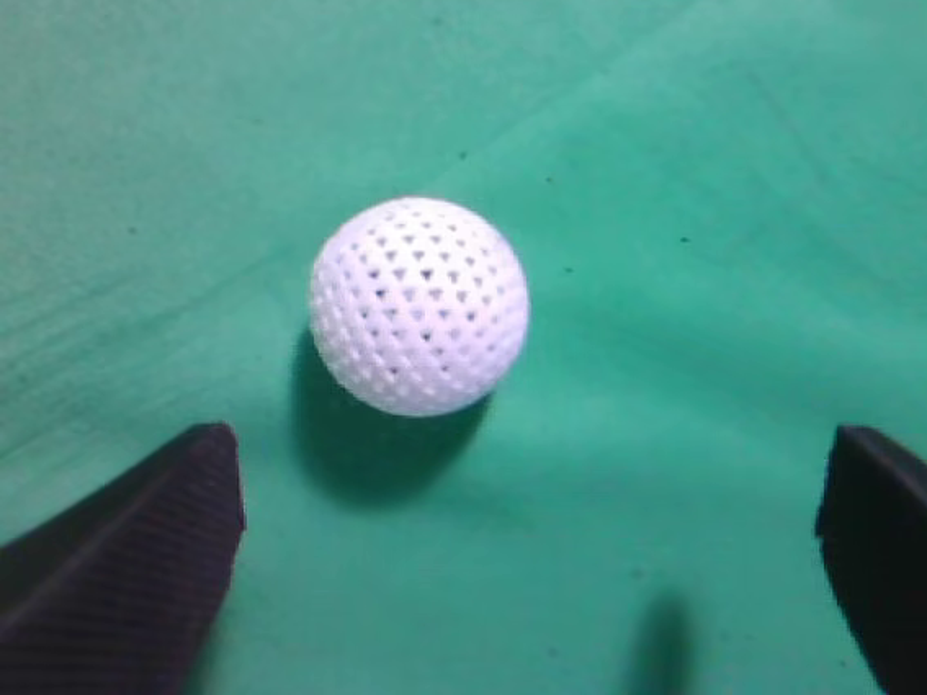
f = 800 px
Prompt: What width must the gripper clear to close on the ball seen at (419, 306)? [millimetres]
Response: Approximately 38 millimetres.

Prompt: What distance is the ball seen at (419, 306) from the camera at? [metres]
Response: Approximately 0.129 metres.

